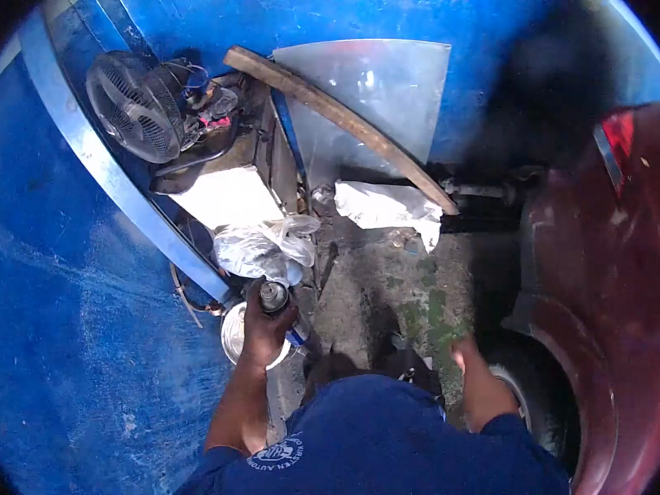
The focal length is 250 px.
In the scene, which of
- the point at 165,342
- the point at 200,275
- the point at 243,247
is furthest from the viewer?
the point at 243,247

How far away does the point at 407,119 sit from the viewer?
1.298m

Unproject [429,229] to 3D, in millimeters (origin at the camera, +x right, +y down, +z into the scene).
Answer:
(595, -110, 1433)

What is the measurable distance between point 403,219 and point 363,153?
0.451 meters

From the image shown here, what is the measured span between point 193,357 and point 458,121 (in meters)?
1.717

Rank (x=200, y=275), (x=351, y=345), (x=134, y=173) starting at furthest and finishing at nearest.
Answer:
(x=351, y=345)
(x=200, y=275)
(x=134, y=173)

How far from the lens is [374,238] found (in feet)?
4.881

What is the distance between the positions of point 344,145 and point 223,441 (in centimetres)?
176.3

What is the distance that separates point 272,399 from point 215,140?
127.2 cm

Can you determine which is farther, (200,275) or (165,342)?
(200,275)

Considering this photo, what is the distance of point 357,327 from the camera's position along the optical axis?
1.322m

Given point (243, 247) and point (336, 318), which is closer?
point (243, 247)

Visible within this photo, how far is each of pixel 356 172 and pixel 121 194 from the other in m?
1.243

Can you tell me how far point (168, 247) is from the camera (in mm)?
813

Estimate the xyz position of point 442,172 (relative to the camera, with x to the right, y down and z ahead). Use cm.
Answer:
(67.2, -45.7, 137.3)

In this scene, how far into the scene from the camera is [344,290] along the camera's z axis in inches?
55.16

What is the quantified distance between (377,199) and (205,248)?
88.8 cm

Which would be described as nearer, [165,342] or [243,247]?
[165,342]

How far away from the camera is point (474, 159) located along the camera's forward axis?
1298 millimetres

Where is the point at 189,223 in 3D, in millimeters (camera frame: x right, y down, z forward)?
(-644, -117, 1039)

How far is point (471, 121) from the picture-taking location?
112.7 centimetres

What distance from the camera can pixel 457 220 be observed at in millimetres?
1489

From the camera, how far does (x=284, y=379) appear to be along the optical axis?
47.34 inches
